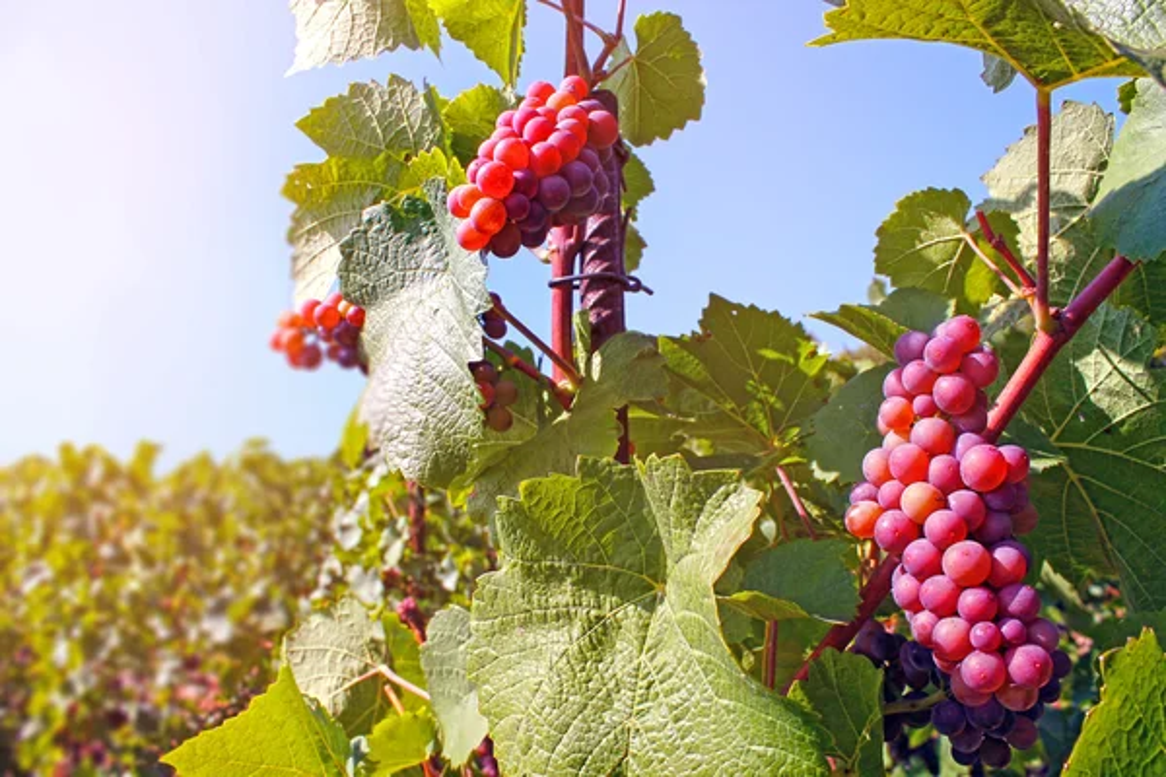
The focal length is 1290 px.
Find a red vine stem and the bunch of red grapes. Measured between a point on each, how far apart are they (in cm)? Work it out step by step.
Red vine stem: at (1042, 206), depth ≈ 52.8 cm
Bunch of red grapes: at (959, 542), depth ≈ 49.3 cm
Difference in the image plane ≈ 14.1 cm
Depth difference = 52.8 − 49.3 = 3.5 cm
Distance = √(difference in the image plane² + depth difference²) = √(14.1² + 3.5²) = 14.5 cm
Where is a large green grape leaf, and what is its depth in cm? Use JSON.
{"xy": [418, 337], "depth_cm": 55.7}
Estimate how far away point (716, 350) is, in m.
0.691
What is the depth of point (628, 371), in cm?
60.7
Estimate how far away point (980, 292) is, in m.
0.717
